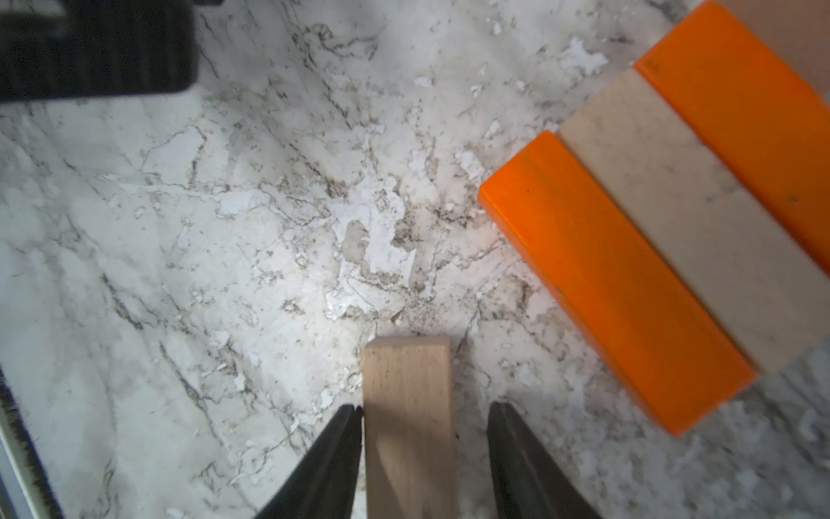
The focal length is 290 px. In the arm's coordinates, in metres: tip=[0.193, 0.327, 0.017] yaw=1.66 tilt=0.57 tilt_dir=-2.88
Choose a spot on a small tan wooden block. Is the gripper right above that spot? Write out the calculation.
Small tan wooden block: pixel (407, 370)
Spot straight below the gripper: (416, 424)
Gap right in the picture ≈ -0.001 m
Gap up in the picture ≈ 0.018 m
Picture right, in the arm's axes = (cos(yaw), sin(yaw)) = (cos(1.66), sin(1.66)) = (-0.089, 0.996)
Picture up, in the arm's axes = (-sin(yaw), cos(yaw)) = (-0.996, -0.089)
Move = gap right × picture right + gap up × picture up = -0.001 × (-0.089, 0.996) + 0.018 × (-0.996, -0.089) = (-0.018, -0.003) m
New position = tip + move = (0.193, 0.327) + (-0.018, -0.003) = (0.175, 0.324) m
Distance to move = √((-0.018)² + (-0.003)²) = 0.018 m
Lined up (within 0.02 m)? 0.018 < 0.02, so yes
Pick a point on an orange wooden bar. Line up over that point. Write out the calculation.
Orange wooden bar: pixel (675, 361)
Spot straight below the gripper: (416, 424)
Gap right in the picture ≈ 0.073 m
Gap up in the picture ≈ 0.024 m
Picture right, in the arm's axes = (cos(yaw), sin(yaw)) = (cos(1.66), sin(1.66)) = (-0.089, 0.996)
Picture up, in the arm's axes = (-sin(yaw), cos(yaw)) = (-0.996, -0.089)
Move = gap right × picture right + gap up × picture up = 0.073 × (-0.089, 0.996) + 0.024 × (-0.996, -0.089) = (-0.030, 0.071) m
New position = tip + move = (0.193, 0.327) + (-0.030, 0.071) = (0.163, 0.398) m
Distance to move = √((-0.030)² + 0.071²) = 0.077 m
Already lined up (within 0.02 m)? 0.077 ≥ 0.02, so no
